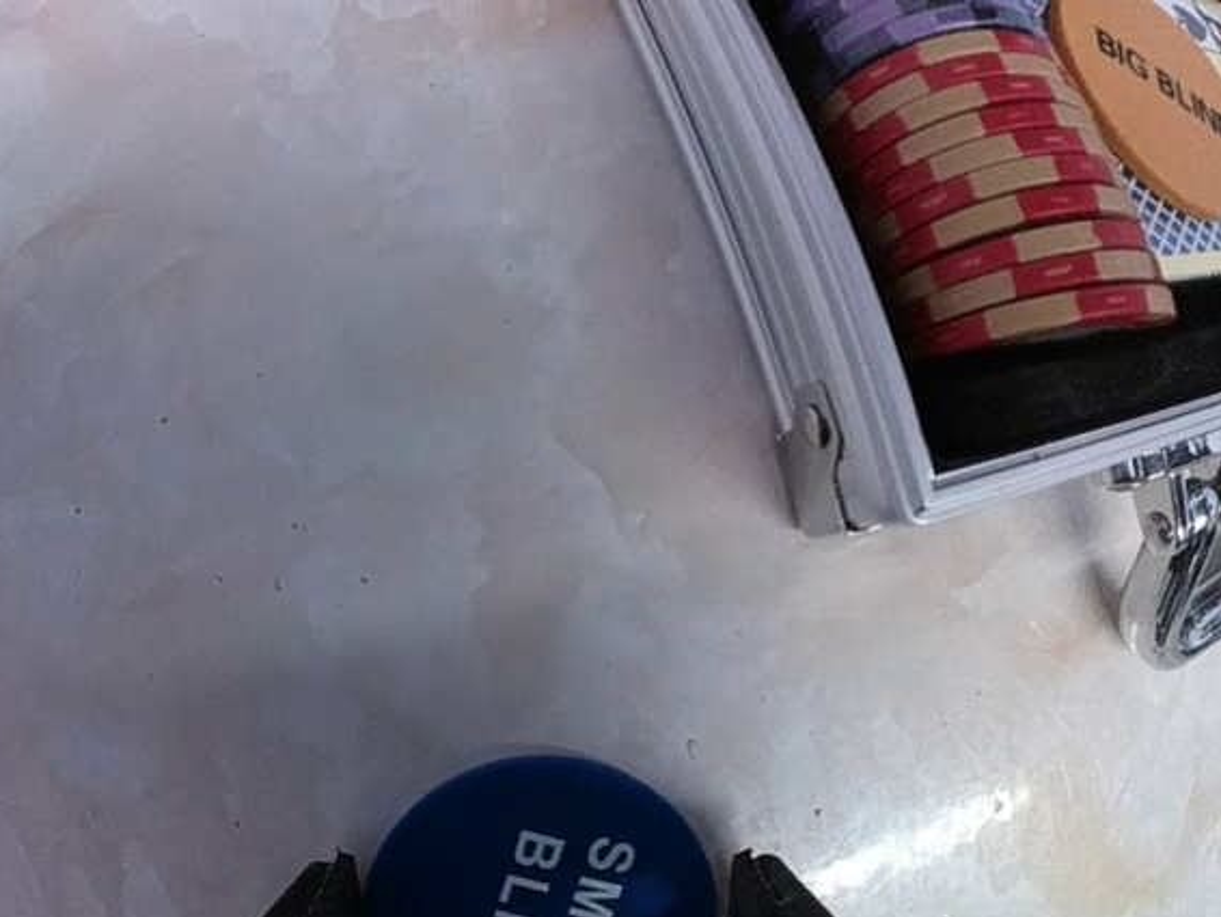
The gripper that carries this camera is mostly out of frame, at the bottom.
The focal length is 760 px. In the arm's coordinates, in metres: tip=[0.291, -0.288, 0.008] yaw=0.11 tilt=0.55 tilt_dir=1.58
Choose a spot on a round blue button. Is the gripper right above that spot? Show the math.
Round blue button: at (540, 896)
Going straight down, the gripper lands at: (544, 896)
Error right in the picture ≈ 0.000 m
Error up in the picture ≈ 0.000 m
Picture right, in the arm's axes = (cos(yaw), sin(yaw)) = (cos(0.11), sin(0.11)) = (0.994, 0.110)
Picture up, in the arm's axes = (-sin(yaw), cos(yaw)) = (-0.110, 0.994)
Move = error right * picture right + error up * picture up = 0.000 * (0.994, 0.110) + 0.000 * (-0.110, 0.994) = (0.000, 0.000) m
Goal = tip + move = (0.291, -0.288) + (0.000, 0.000) = (0.291, -0.288) m
Distance to move = sqrt(0.000^2 + 0.000^2) = 0.000 m
Lined up (within 0.02 m)? 0.000 < 0.02, so yes
